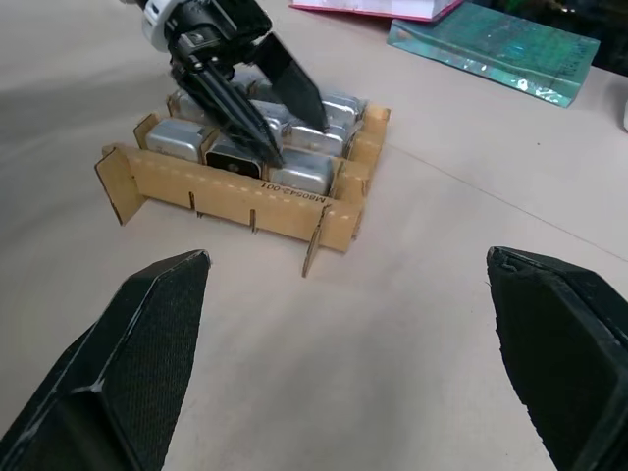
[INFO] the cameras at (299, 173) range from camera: 26 centimeters
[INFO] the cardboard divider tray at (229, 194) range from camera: 25 centimeters
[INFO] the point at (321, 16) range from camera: 57 centimeters
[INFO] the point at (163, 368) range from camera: 7 centimeters
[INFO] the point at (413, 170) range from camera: 34 centimeters
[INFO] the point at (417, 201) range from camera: 31 centimeters
